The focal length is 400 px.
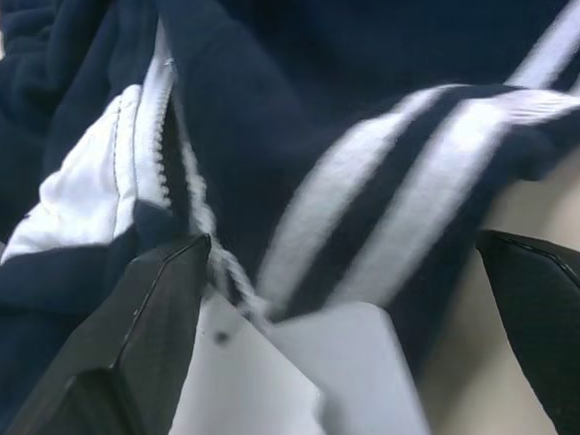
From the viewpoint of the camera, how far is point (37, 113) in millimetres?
183

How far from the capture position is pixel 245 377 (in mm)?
91

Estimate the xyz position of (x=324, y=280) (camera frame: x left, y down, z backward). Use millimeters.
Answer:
(-9, 16, -101)

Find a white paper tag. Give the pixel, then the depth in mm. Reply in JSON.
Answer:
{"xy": [279, 396], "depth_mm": 87}

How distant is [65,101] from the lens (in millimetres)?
168

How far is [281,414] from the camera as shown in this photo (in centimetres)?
8.5

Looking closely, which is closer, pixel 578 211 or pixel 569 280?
pixel 569 280

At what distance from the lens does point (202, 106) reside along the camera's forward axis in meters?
0.118

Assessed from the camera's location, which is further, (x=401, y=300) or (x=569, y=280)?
(x=401, y=300)

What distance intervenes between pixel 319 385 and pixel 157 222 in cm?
6.5

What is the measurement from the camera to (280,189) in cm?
10.3

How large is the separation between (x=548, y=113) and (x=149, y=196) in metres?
0.109

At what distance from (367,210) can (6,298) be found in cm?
11.7

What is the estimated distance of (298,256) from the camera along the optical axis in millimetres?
103

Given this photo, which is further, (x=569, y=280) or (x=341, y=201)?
(x=341, y=201)

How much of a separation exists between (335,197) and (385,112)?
0.026m

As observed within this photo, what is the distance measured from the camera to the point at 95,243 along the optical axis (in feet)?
0.420

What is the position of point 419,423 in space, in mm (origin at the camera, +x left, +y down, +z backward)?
(-26, 42, -79)
